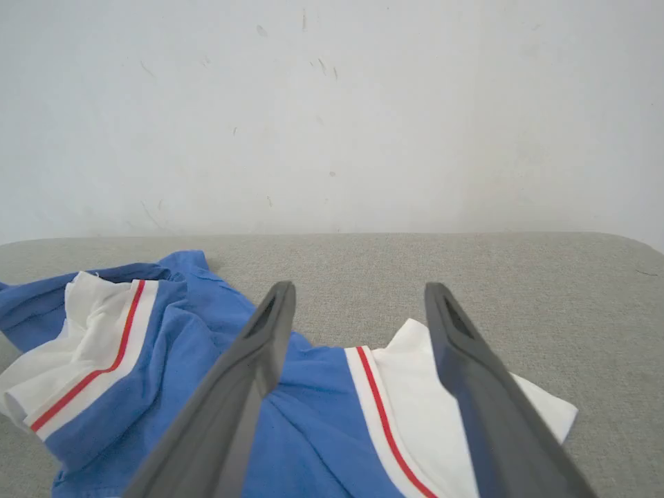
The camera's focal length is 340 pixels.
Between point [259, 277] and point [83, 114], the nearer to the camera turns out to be point [259, 277].
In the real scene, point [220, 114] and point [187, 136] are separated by 0.08 m, point to point.
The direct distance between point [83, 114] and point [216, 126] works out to 0.25 m.
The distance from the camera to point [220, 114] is 0.57 m.
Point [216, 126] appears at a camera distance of 0.58 m.
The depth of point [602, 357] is 0.26 m.
